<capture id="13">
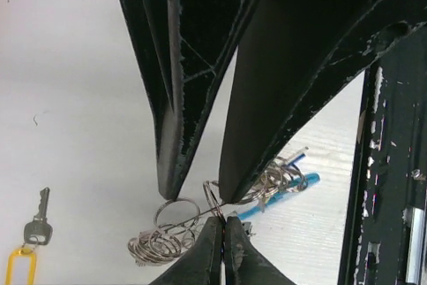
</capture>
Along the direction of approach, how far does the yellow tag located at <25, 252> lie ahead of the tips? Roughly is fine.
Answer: Looking down the gripper's axis, the fingertips are behind the yellow tag located at <25, 252> by 65 mm.
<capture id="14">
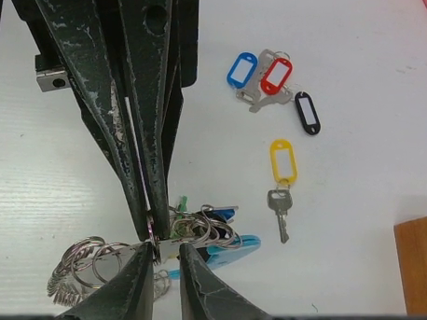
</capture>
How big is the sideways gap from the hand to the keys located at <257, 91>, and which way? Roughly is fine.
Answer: The horizontal offset in the image from the tool tip to the keys located at <257, 91> is 93 mm to the right.
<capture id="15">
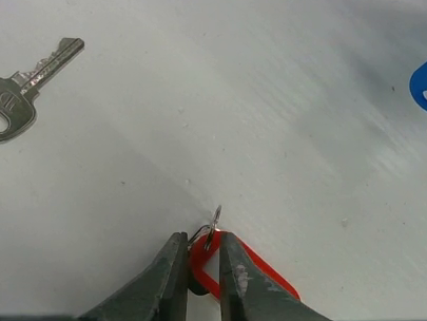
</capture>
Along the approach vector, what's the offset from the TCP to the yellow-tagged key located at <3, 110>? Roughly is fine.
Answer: In the pointing direction, the distance still to close between the jaws and the yellow-tagged key located at <3, 110> is 41 mm.
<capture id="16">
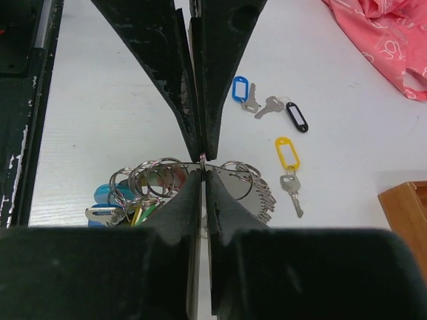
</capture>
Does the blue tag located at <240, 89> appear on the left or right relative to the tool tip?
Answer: The blue tag located at <240, 89> is positioned to the gripper's right.
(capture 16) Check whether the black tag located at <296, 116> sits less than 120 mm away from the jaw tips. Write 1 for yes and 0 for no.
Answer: 0
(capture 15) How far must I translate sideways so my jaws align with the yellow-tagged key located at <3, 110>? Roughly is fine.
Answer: The lateral offset of the yellow-tagged key located at <3, 110> from the gripper fingertips is 75 mm to the left.
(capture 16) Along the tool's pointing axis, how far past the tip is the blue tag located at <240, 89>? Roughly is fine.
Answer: The forward offset of the blue tag located at <240, 89> from the gripper's fingertips along the approach axis is 232 mm.
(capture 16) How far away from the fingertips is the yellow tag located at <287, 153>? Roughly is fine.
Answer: Distance from the fingertips to the yellow tag located at <287, 153>: 242 mm.
